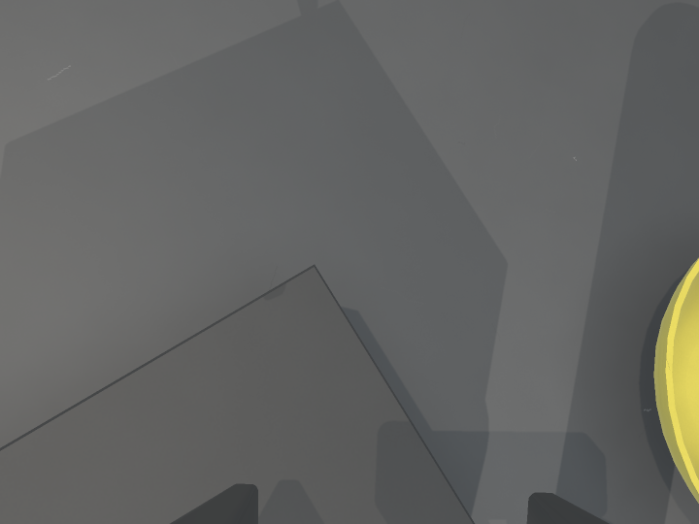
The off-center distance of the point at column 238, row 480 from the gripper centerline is 1.7 inches to the left.
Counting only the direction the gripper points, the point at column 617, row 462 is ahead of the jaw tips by 4.9 inches.
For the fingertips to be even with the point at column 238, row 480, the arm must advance 1.1 inches.
